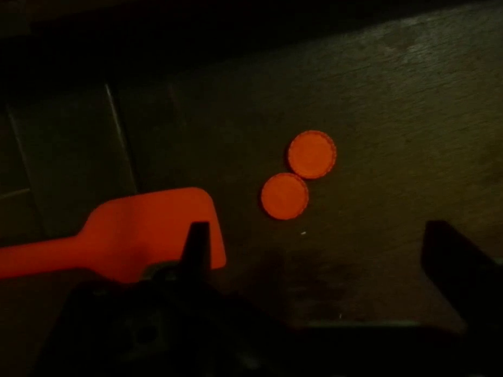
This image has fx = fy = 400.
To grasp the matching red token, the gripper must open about 0.03 m.
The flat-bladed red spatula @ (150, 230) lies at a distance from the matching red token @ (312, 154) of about 0.12 m.
